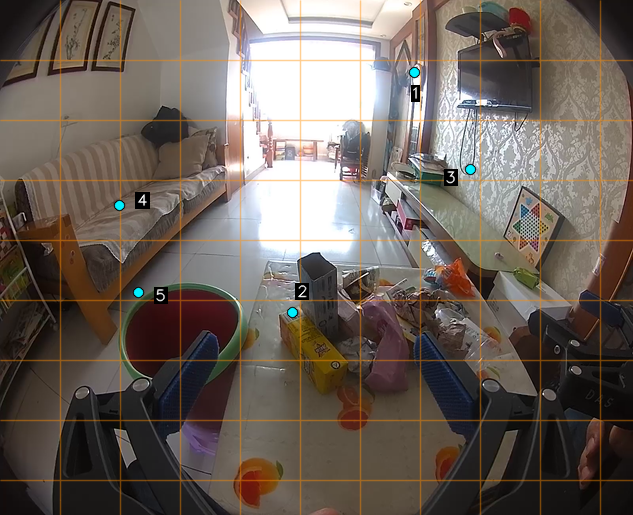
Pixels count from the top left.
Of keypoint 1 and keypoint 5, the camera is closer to keypoint 5.
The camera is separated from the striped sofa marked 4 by 113.6 centimeters.
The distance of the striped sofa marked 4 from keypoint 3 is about 226.1 centimeters.
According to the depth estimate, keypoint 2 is 37.2 centimeters from the camera.
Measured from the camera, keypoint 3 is 123.3 centimeters away.
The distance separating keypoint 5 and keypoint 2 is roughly 116.8 centimeters.
